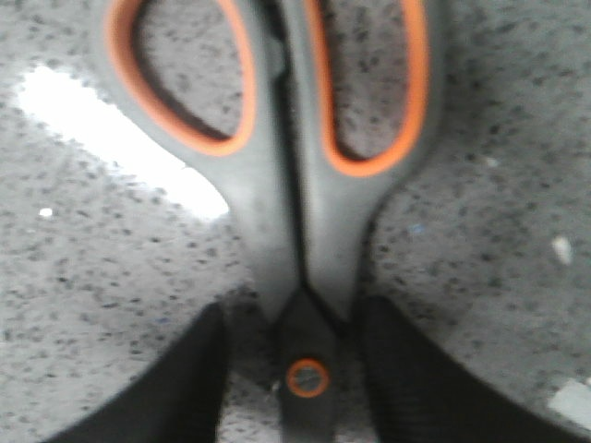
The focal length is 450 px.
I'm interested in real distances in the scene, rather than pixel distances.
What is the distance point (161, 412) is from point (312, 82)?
0.240 feet

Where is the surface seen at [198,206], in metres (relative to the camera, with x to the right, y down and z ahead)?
(-0.026, -0.001, 0.118)

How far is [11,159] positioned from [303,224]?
0.08 meters

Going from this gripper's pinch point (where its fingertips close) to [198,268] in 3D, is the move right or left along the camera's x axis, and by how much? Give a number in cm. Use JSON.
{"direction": "left", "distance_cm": 2.8}

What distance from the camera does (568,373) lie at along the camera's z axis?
0.411ft

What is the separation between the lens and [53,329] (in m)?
0.12

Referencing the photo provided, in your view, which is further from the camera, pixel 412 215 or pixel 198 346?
pixel 412 215

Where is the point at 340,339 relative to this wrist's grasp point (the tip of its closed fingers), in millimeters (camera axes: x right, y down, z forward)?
(10, 2, 2)

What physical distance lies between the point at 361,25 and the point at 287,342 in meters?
0.08

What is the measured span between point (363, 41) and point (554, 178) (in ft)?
0.19

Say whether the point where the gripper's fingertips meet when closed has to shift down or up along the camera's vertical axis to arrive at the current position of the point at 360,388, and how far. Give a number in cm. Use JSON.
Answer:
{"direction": "down", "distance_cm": 1.8}

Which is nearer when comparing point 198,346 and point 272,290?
point 198,346

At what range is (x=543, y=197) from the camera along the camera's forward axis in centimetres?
11.5

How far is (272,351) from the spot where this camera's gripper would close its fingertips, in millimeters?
14

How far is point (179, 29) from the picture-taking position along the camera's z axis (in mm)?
109

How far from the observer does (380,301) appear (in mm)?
113

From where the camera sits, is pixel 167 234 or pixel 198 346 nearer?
pixel 198 346

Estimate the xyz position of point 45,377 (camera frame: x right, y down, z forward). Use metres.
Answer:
(-0.071, 0.046, 0.128)

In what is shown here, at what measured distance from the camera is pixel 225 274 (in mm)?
122

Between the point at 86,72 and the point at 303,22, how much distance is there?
0.05m

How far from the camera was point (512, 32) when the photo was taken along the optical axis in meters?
0.11

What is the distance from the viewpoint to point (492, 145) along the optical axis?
0.11 meters

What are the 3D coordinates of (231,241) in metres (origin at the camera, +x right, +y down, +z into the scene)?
(-0.018, 0.008, 0.120)

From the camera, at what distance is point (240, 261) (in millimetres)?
121

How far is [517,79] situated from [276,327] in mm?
85
